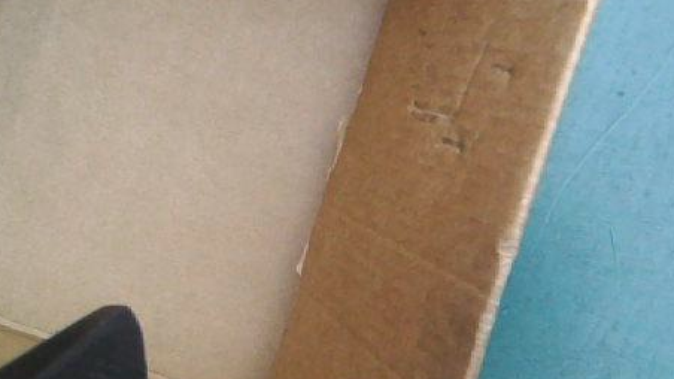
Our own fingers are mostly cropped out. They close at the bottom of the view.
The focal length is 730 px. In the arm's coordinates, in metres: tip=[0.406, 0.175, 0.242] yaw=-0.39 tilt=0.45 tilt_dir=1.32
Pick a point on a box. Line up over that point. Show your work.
Box: at (255, 82)
Spot straight below the gripper: (437, 319)
Offset right in the picture ≈ -0.073 m
Offset up in the picture ≈ 0.076 m
Picture right, in the arm's axes = (cos(yaw), sin(yaw)) = (cos(-0.39), sin(-0.39)) = (0.925, -0.380)
Picture up, in the arm's axes = (-sin(yaw), cos(yaw)) = (0.380, 0.925)
Move = offset right × picture right + offset up × picture up = -0.073 × (0.925, -0.380) + 0.076 × (0.380, 0.925) = (-0.039, 0.098) m
Target = tip + move = (0.406, 0.175) + (-0.039, 0.098) = (0.367, 0.273) m
Length of the move = √((-0.039)² + 0.098²) = 0.105 m
Lined up before the move (within 0.02 m)? 0.105 ≥ 0.02, so no
